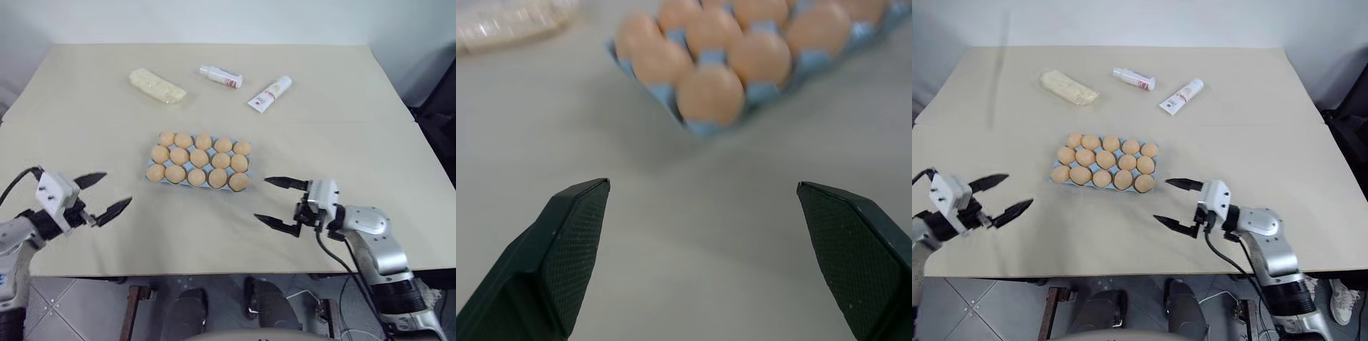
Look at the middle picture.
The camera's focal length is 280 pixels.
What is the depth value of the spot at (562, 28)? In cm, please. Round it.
around 36 centimeters
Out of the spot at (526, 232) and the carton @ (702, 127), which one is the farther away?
the carton @ (702, 127)
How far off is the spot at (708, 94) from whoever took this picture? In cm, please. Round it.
around 19 centimeters
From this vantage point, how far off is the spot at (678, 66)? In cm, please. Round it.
around 20 centimeters
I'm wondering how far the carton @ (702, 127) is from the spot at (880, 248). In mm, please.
around 143 millimeters
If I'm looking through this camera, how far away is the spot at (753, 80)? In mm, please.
around 196 millimeters
